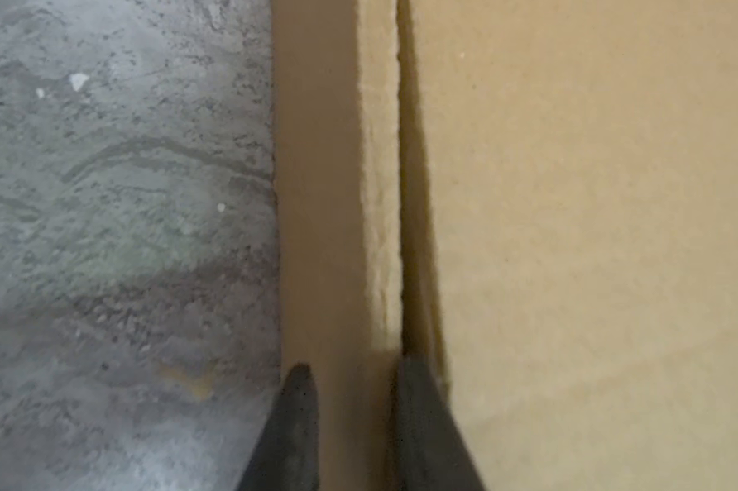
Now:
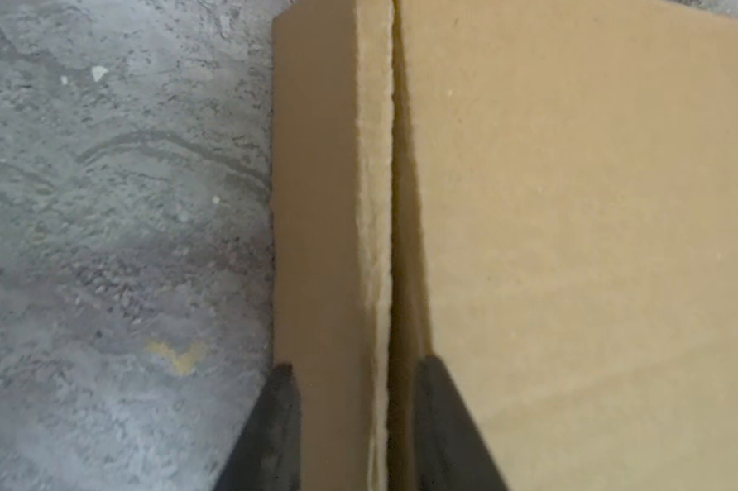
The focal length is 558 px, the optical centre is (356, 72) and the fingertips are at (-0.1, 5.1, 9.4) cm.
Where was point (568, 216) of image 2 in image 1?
[594, 189]
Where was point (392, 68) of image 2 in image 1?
[397, 25]
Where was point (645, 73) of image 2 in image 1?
[681, 26]
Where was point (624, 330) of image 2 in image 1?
[654, 312]
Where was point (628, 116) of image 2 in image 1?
[666, 76]
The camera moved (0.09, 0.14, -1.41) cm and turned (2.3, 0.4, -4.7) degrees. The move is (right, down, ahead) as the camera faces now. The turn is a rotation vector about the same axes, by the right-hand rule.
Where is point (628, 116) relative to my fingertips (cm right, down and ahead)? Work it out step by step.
Same point in image 1: (666, 76)
Lens distortion: small
With the camera's turn undone = (666, 76) rotated by (-2.3, -0.4, 4.7) degrees = (659, 124)
Shift in x = 659 - 628 = 31 px
Pixels from centre = 659 - 356 = 303 px
Depth = (focal length * move right - pixels from centre * move ahead) / shift = (558 * 0.09 - 303 * (-1.41)) / 31 = (50.22 - (-427.23)) / 31 = 477.45 / 31 = 15.4 cm
Right of the camera = (x - centre x) * depth / focal length = (628 - 356) * 15.4 / 558 = 7.5 cm
Down from the camera = (y - centre y) * depth / focal length = (116 - 72) * 15.4 / 558 = 1.2 cm
From the fingertips = (right, down, depth) - fingertips = (7.5, 1.2, 15.4) - (-0.1, 5.1, 9.4) = (7.6, -3.9, 6.0) cm
Between the fingers? no
